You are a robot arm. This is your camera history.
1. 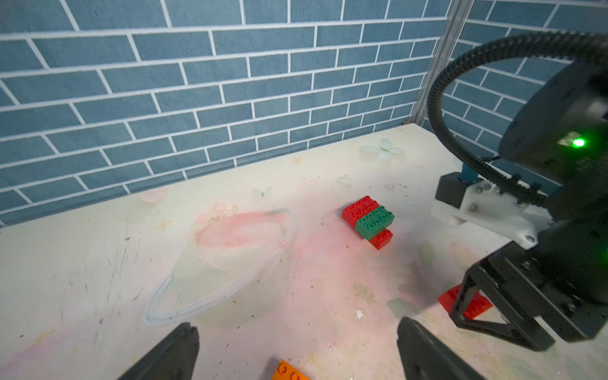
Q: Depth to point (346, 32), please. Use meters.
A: approximately 0.47m
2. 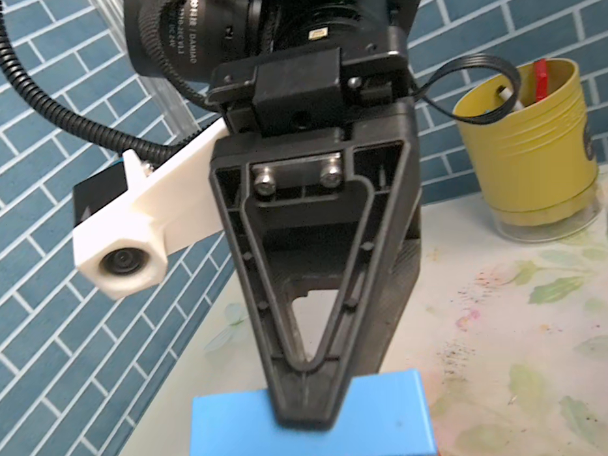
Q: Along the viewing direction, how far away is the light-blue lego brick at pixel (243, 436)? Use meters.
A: approximately 0.11m
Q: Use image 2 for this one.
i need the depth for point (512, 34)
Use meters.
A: approximately 0.57m
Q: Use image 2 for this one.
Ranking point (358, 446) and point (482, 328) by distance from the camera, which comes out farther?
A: point (482, 328)
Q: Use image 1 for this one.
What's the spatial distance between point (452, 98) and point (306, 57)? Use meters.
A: approximately 0.47m
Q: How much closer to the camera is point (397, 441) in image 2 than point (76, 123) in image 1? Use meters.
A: 0.27m
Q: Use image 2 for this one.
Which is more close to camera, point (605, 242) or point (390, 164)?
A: point (390, 164)
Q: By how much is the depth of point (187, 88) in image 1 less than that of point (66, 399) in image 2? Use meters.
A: 0.15m
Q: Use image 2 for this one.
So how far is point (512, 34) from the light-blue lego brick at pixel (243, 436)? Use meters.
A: approximately 0.60m
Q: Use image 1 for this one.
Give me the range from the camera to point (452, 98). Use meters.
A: approximately 0.63m
